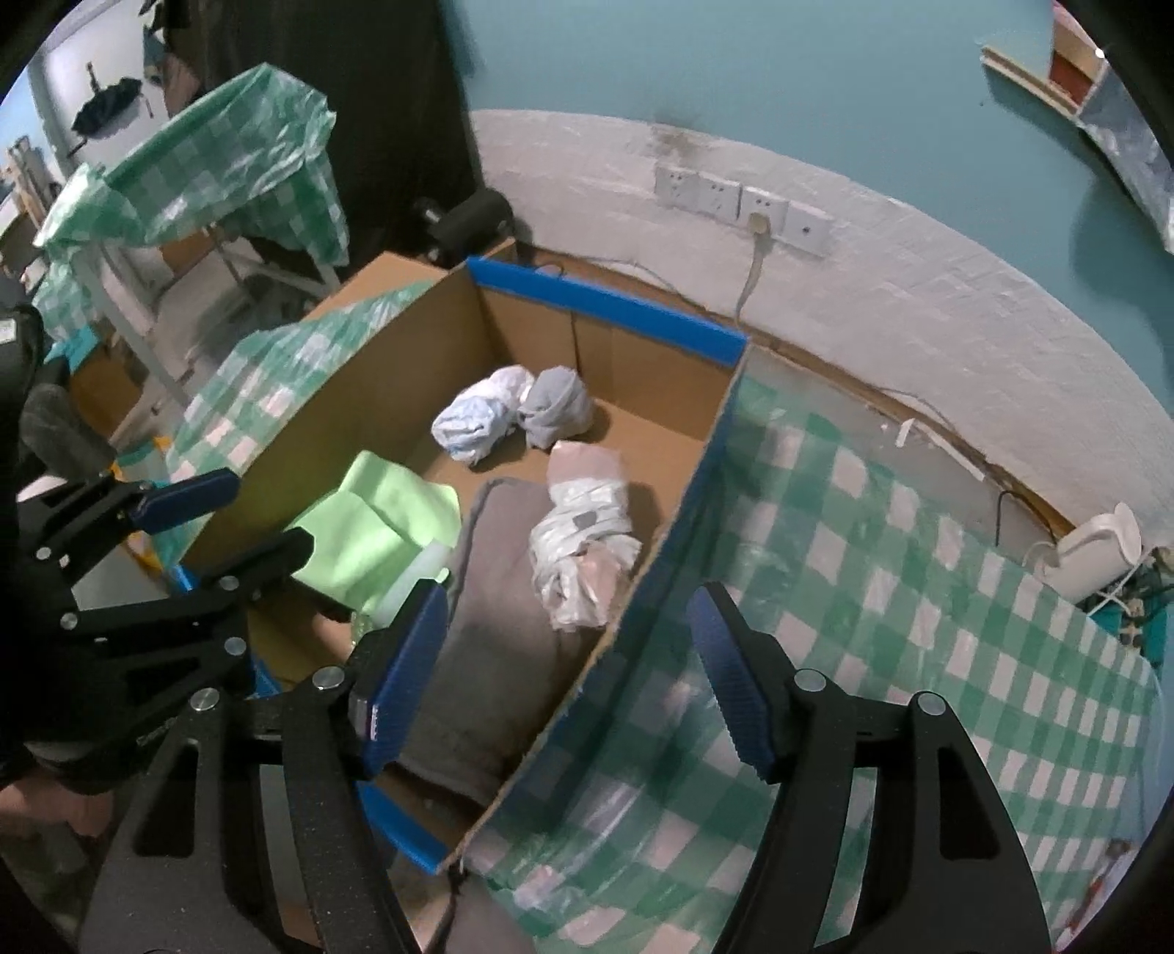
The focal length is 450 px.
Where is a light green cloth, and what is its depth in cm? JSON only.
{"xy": [368, 528], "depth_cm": 27.0}
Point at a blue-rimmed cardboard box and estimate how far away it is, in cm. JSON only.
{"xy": [658, 369], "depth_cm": 29.9}
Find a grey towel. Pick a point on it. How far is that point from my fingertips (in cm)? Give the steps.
Where the fingertips would meet: pixel (571, 600), depth: about 12.9 cm
Grey towel: pixel (556, 409), depth: about 31.1 cm
Ahead = object depth - fingertip depth = 31.1 - 12.9 = 18.2 cm
Right of the fingertips: about -0.9 cm
Down from the fingertips: about -8.2 cm
Total distance = sqrt(ahead^2 + right^2 + down^2) = sqrt(18.2^2 + (-0.9)^2 + (-8.2)^2) = 20.0 cm
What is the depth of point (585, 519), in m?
0.23
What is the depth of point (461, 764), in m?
0.18
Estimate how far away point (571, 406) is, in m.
0.32
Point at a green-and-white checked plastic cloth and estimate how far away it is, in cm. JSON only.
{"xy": [625, 839], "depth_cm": 19.0}
